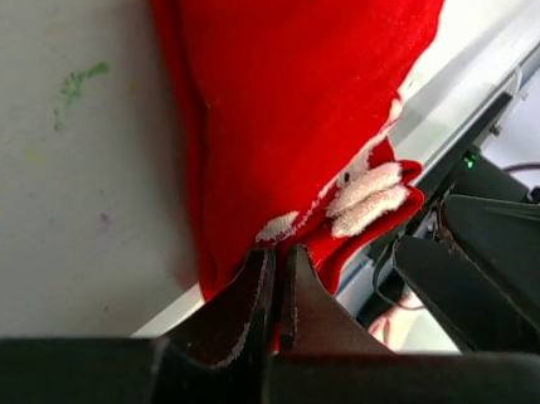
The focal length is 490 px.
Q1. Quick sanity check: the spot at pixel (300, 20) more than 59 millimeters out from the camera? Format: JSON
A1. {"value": true}

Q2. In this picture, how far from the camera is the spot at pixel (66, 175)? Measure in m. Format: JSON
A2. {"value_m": 0.072}

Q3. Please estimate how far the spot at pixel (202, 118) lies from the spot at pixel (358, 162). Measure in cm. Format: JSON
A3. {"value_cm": 7.1}

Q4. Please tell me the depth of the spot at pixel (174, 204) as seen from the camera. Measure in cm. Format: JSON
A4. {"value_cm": 10.1}

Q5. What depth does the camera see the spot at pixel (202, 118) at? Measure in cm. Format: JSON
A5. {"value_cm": 8.5}

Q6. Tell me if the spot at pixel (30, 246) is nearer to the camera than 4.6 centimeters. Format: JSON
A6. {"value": false}

